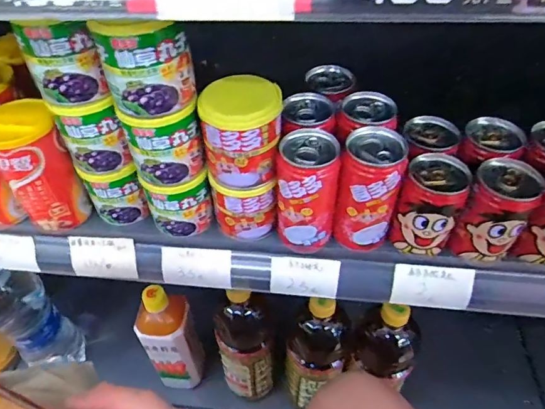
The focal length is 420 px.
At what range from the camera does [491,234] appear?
367 millimetres

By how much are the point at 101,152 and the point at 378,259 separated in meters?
0.274

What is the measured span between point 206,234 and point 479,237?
0.820 ft

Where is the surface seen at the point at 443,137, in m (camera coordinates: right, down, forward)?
(0.156, -0.061, 0.394)

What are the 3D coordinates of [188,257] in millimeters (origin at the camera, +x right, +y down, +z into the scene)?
(-85, 54, 416)

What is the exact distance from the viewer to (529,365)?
67.0 centimetres

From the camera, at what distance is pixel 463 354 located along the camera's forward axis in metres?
0.735

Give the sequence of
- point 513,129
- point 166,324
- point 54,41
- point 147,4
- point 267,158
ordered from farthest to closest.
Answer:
point 166,324 → point 513,129 → point 267,158 → point 54,41 → point 147,4

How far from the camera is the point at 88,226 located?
16.93 inches

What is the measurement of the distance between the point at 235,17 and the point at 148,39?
102mm

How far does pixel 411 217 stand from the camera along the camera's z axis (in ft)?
1.213

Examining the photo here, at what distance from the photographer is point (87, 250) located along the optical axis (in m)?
0.423

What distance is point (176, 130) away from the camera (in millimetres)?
329

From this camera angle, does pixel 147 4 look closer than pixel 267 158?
Yes

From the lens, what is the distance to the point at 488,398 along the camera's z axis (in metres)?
0.731

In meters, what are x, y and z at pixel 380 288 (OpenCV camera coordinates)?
(0.104, 0.081, 0.413)

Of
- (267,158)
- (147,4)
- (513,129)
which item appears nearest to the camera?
(147,4)

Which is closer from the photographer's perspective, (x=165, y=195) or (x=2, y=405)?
(x=2, y=405)

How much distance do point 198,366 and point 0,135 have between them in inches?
19.97

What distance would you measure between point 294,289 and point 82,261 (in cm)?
22.1

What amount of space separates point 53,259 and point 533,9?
0.453m

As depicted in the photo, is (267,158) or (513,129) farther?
(513,129)

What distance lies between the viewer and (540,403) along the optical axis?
0.684 metres
